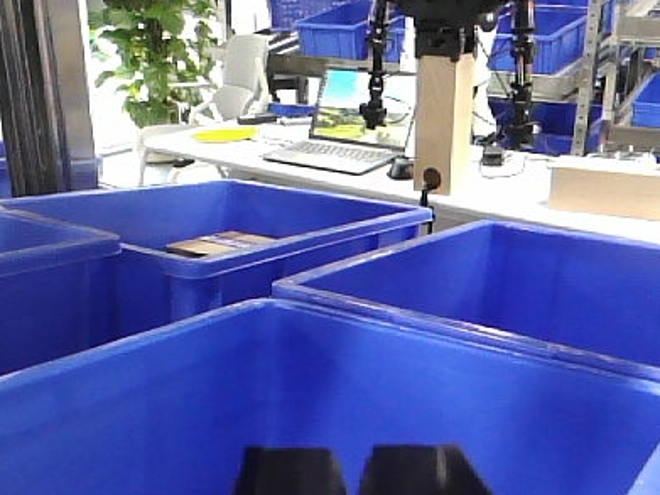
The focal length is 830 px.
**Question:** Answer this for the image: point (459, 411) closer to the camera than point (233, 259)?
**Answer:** yes

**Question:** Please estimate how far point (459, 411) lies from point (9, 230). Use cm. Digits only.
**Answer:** 45.7

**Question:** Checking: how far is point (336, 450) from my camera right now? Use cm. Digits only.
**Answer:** 59.1

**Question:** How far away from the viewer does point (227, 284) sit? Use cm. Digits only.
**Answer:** 74.1

